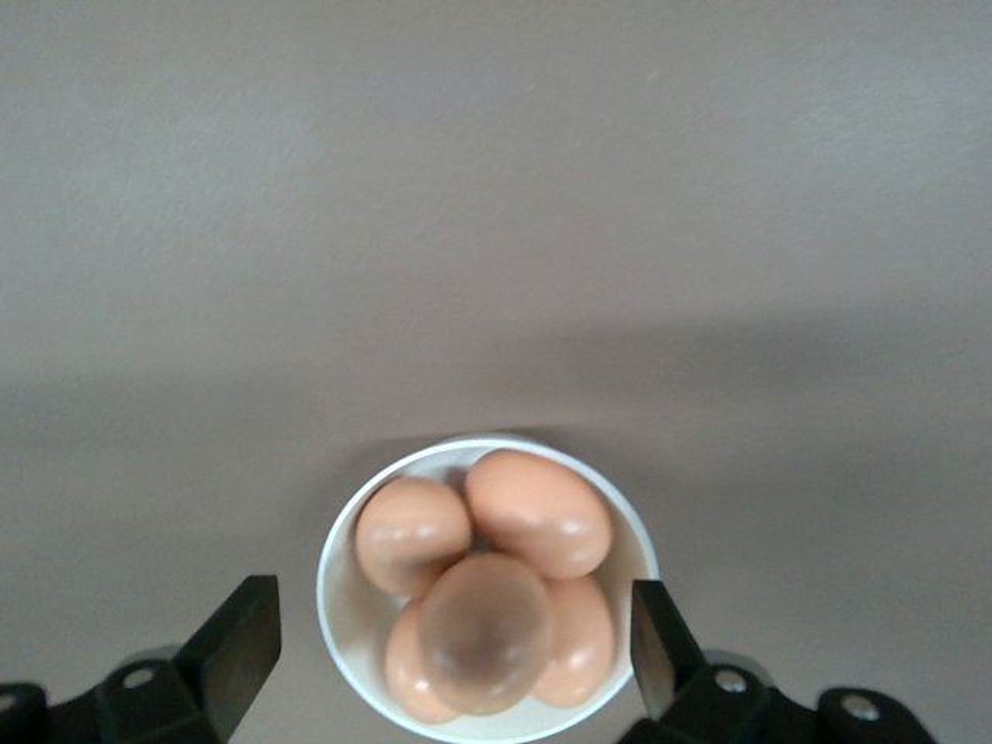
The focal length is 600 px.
> Could you estimate how far the round white bowl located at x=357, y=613 is from the fingertips of the gripper?
Distance is 71 millimeters.
> how much further forward from the jaw tips to the orange-brown egg located at x=580, y=665
24 millimeters from the fingertips.
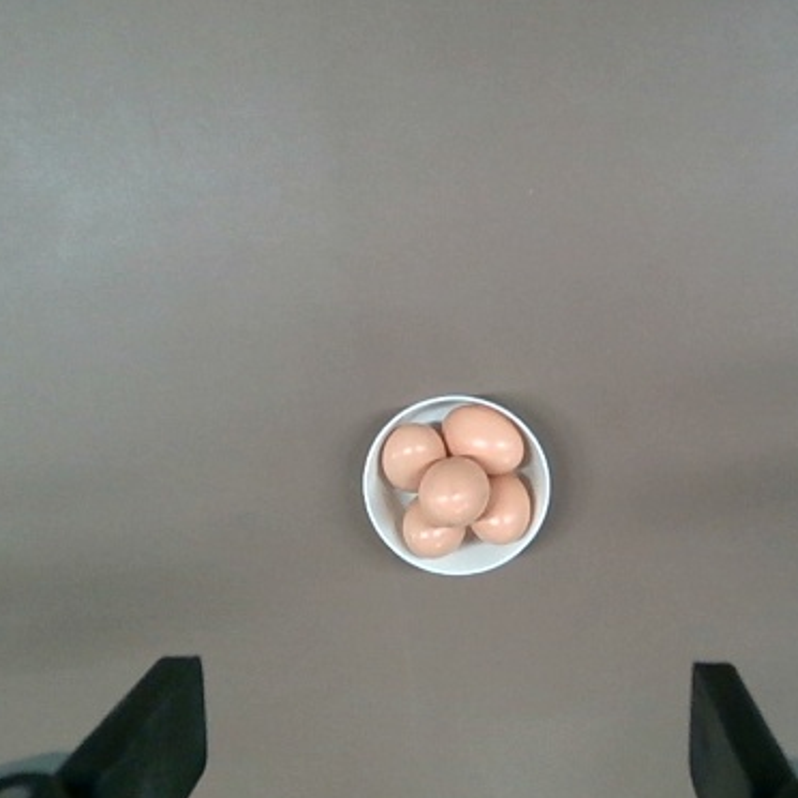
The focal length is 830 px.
> Could you estimate how far the orange-brown egg located at x=507, y=515 is from the fingertips of the gripper?
Distance is 352 millimeters.
> how much further forward from the jaw tips to the round white bowl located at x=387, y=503
371 millimeters from the fingertips.
